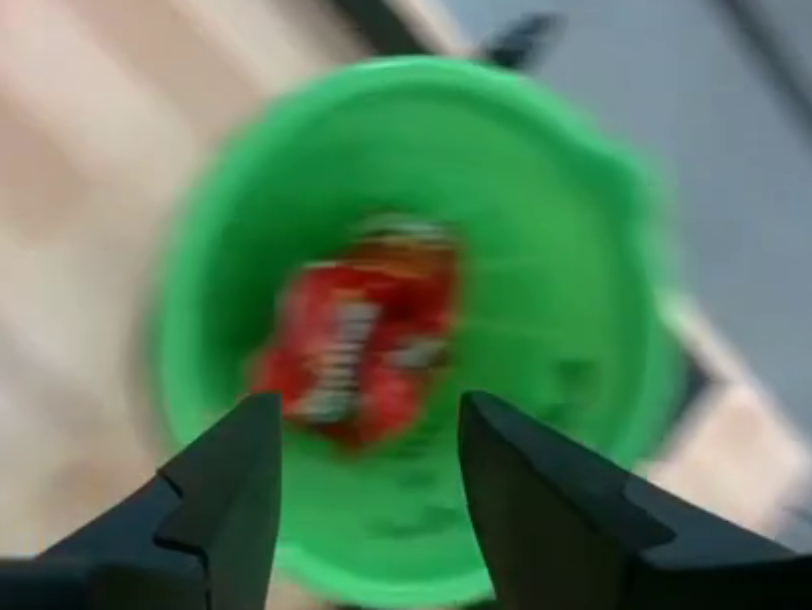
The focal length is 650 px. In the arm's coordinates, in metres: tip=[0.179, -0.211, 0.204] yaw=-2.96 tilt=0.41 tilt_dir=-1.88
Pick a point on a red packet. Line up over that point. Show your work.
Red packet: at (360, 352)
Spot straight below the gripper: (277, 364)
Gap right in the image ≈ 0.034 m
Gap up in the image ≈ 0.004 m
Image right, in the arm's axes = (cos(yaw), sin(yaw)) = (cos(-2.96), sin(-2.96)) = (-0.984, -0.181)
Image up, in the arm's axes = (-sin(yaw), cos(yaw)) = (0.181, -0.984)
Move = gap right · image right + gap up · image up = 0.034 · (-0.984, -0.181) + 0.004 · (0.181, -0.984) = (-0.033, -0.010) m
New position = tip + move = (0.179, -0.211) + (-0.033, -0.010) = (0.146, -0.221) m
Distance to move = √((-0.033)² + (-0.010)²) = 0.034 m
Lined up already (within 0.02 m)? 0.034 ≥ 0.02, so no
